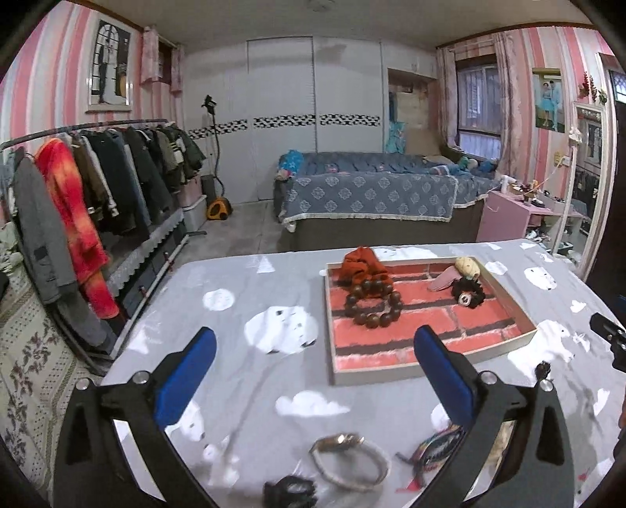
1. How far is the orange scrunchie seen at (x=362, y=263) from the brick-pattern tray seen at (x=471, y=332)?
0.22m
2. How far is the surface at (x=194, y=185) away from the bed seen at (x=372, y=195)?
2.19m
3. Which is nearest the camera out of the bed seen at (x=372, y=195) and the brick-pattern tray seen at (x=471, y=332)?
the brick-pattern tray
4. What's the distance between the black scrunchie seen at (x=468, y=294) and the surface at (x=355, y=126)?
3.45m
5. Depth estimate for the orange scrunchie seen at (x=362, y=263), please.
0.41m
6. What's the depth to the black scrunchie seen at (x=468, y=294)?
0.37m
7. the surface at (x=488, y=287) further than 0.76m from cam
no
